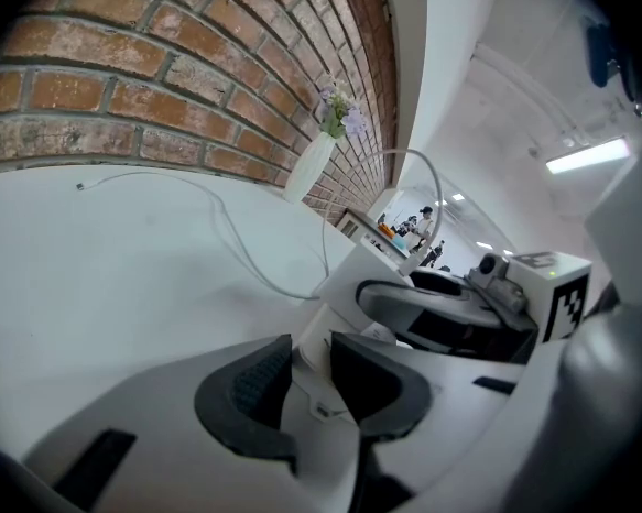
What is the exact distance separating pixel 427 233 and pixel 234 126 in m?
3.744

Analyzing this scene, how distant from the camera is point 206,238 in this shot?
0.168m

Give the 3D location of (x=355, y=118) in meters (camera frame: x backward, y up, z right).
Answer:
(-0.326, 0.329, 0.086)

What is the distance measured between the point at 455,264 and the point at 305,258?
6467 millimetres

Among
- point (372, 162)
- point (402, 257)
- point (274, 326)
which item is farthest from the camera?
point (402, 257)

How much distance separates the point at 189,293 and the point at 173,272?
26mm

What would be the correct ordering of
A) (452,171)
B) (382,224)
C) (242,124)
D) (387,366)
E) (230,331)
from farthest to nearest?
(452,171) → (382,224) → (242,124) → (230,331) → (387,366)

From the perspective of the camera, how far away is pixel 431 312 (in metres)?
0.089

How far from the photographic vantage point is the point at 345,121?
325mm

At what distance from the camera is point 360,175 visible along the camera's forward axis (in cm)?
115.1

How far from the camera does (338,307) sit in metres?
0.142

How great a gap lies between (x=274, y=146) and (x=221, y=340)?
17.83 inches

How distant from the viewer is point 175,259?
0.123 metres

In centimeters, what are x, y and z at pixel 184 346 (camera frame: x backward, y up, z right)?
(-8.3, -6.1, -9.0)

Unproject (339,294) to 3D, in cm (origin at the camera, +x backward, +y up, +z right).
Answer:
(-13.9, -3.2, 1.6)

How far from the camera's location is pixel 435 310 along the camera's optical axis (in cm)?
8.8

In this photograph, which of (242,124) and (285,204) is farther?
(285,204)

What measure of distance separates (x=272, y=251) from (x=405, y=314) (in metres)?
0.186

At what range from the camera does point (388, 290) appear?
107 mm

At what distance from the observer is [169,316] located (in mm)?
89

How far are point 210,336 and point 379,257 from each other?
0.139 meters

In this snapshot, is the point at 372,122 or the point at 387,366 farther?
the point at 372,122

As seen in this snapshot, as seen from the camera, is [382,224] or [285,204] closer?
[285,204]
